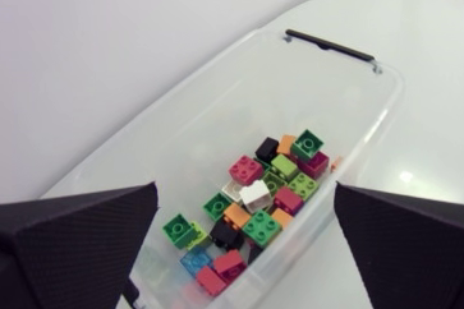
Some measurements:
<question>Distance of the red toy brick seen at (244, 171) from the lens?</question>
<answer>Roughly 0.358m.</answer>
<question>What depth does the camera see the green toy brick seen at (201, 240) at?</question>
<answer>Roughly 0.326m.</answer>
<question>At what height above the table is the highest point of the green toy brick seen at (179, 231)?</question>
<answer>Roughly 0.047m.</answer>
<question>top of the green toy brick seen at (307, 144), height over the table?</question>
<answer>Roughly 0.050m.</answer>
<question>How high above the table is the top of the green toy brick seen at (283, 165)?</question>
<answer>Roughly 0.035m.</answer>
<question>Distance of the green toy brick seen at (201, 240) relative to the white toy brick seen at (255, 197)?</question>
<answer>Roughly 0.087m.</answer>
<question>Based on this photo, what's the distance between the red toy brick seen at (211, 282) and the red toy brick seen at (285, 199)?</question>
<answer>Roughly 0.130m.</answer>
